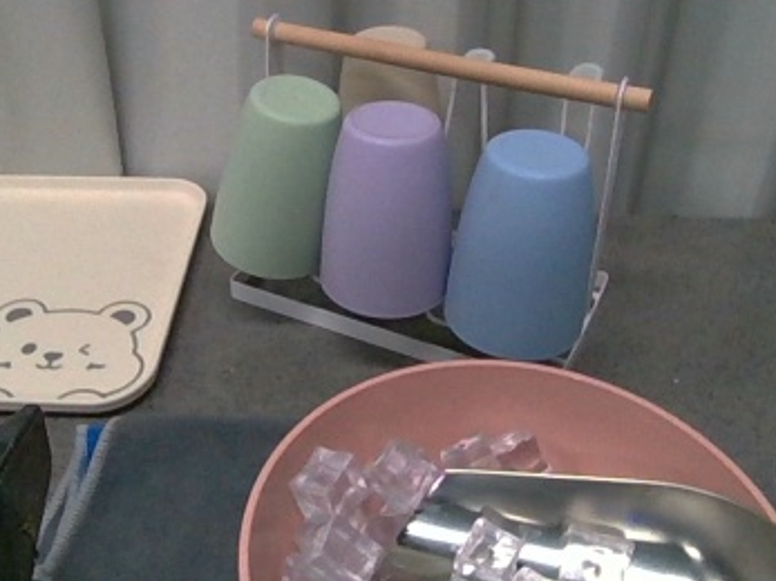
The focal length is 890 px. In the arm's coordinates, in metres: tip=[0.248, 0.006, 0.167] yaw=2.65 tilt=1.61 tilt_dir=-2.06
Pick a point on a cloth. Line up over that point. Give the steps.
Cloth: at (168, 532)
Spot straight below the gripper: below the picture
Gap right in the picture ≈ -0.090 m
Gap up in the picture ≈ 0.233 m
Picture right, in the arm's axes = (cos(yaw), sin(yaw)) = (cos(2.65), sin(2.65)) = (-0.882, 0.472)
Picture up, in the arm's axes = (-sin(yaw), cos(yaw)) = (-0.472, -0.882)
Move = gap right * picture right + gap up * picture up = -0.090 * (-0.882, 0.472) + 0.233 * (-0.472, -0.882) = (-0.031, -0.248) m
Goal = tip + move = (0.248, 0.006) + (-0.031, -0.248) = (0.217, -0.242) m
Length of the move = sqrt((-0.031)^2 + (-0.248)^2) = 0.250 m
Lined up to begin with (within 0.02 m)? 0.250 >= 0.02, so no
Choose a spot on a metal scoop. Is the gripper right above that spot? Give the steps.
Metal scoop: at (591, 566)
Spot straight below the gripper: below the picture
Gap right in the picture ≈ 0.084 m
Gap up in the picture ≈ 0.150 m
Picture right, in the arm's axes = (cos(yaw), sin(yaw)) = (cos(2.65), sin(2.65)) = (-0.882, 0.472)
Picture up, in the arm's axes = (-sin(yaw), cos(yaw)) = (-0.472, -0.882)
Move = gap right * picture right + gap up * picture up = 0.084 * (-0.882, 0.472) + 0.150 * (-0.472, -0.882) = (-0.145, -0.093) m
Goal = tip + move = (0.248, 0.006) + (-0.145, -0.093) = (0.103, -0.087) m
Length of the move = sqrt((-0.145)^2 + (-0.093)^2) = 0.172 m
Lined up (within 0.02 m)? 0.172 >= 0.02, so no
